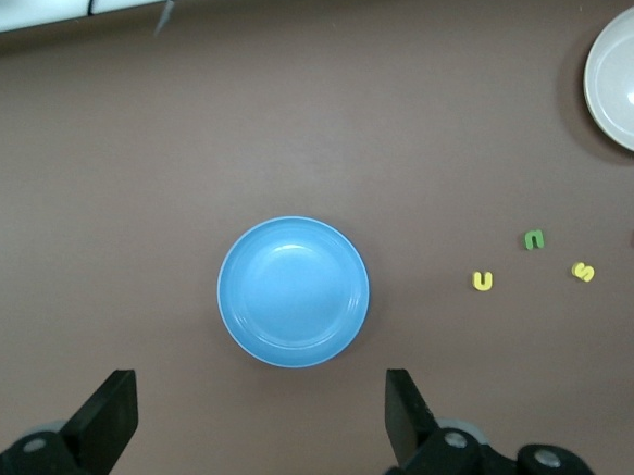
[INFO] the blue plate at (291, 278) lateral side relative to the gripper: right
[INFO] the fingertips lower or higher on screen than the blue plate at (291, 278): lower
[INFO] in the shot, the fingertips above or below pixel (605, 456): above
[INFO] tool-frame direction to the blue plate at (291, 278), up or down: down
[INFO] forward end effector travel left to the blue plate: 400mm
